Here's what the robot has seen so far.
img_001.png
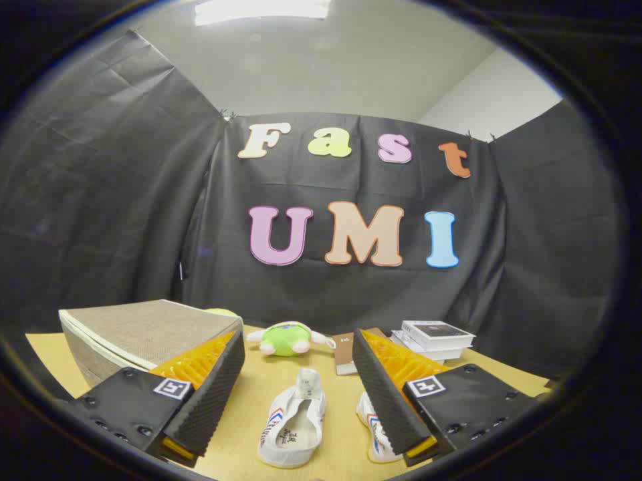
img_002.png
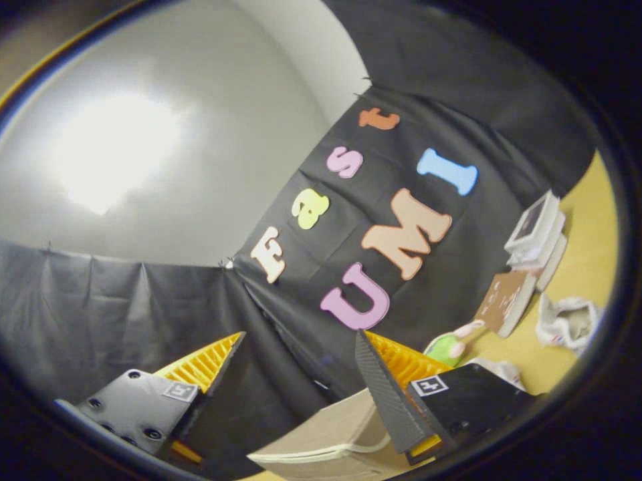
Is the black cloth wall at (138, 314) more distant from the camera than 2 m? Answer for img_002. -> no
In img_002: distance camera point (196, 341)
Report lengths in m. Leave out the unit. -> 0.82
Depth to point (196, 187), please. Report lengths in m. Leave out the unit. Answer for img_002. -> 1.52
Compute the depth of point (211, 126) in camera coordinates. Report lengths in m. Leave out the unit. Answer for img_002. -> 1.42
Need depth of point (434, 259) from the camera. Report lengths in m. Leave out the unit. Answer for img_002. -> 0.92
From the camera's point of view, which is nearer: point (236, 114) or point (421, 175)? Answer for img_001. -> point (421, 175)
